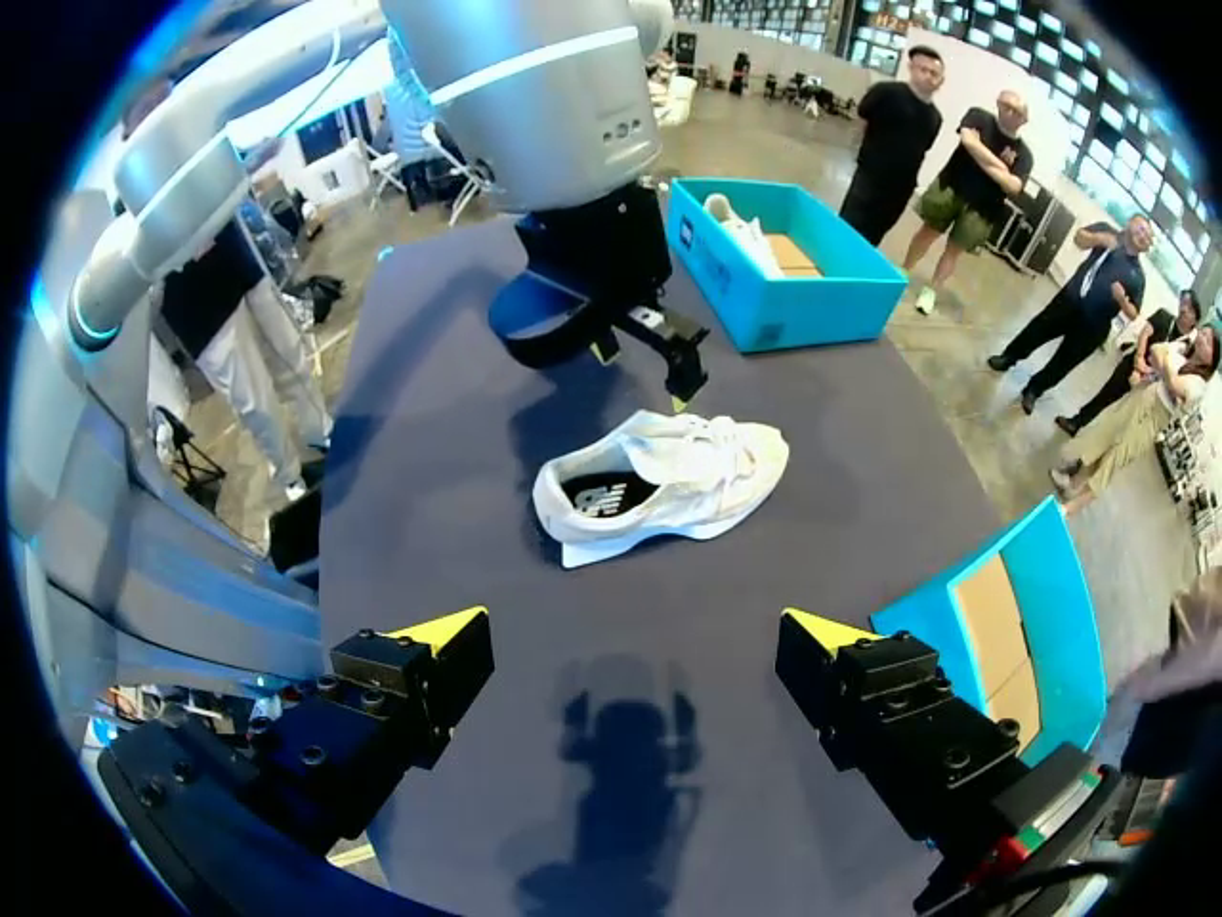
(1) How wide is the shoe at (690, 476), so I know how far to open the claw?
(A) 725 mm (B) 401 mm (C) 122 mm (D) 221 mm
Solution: C
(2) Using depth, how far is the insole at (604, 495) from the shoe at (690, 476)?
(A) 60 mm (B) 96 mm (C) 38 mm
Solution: B
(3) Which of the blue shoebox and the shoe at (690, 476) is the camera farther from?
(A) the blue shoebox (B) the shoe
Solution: A
